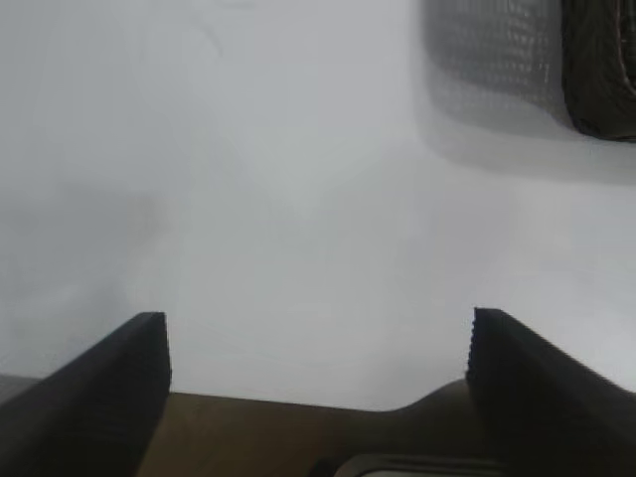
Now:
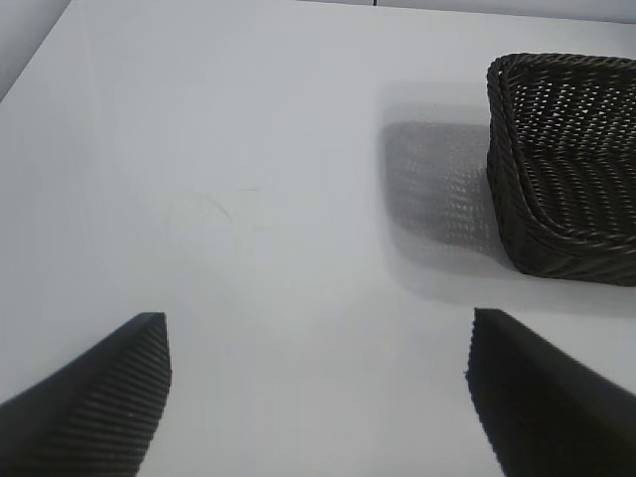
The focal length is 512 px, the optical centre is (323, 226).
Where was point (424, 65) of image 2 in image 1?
out of view
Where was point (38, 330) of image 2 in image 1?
[1, 190]
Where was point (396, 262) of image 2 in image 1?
[427, 115]
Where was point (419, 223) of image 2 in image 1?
[463, 60]
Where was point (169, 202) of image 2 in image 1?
[143, 21]
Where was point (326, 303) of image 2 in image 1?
[340, 167]
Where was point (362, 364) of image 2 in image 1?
[377, 242]
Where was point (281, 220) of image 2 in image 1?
[287, 51]
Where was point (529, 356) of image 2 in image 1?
on the gripper
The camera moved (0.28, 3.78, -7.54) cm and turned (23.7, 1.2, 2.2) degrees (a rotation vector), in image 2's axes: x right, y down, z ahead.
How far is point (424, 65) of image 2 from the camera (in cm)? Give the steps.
Match in image 1: out of view, so can't triangulate
Depth ≈ 59.4 cm
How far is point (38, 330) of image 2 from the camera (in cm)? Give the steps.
Match in image 1: (1, 190)
Lens distortion: small
With the camera's turn undone = (1, 190) rotated by (-23.7, -1.2, -2.2) degrees = (-33, 424)
Parallax in y = 424 - 330 = 94 px
Pixels from centre = 424 - 226 = 198 px
Depth = (focal length × move down - pixels from centre × move ahead) / parallax = (512 × 3.78 - 198 × (-7.54)) / 94 = (1935.36 - (-1492.92)) / 94 = 3428.28 / 94 = 36.5 cm
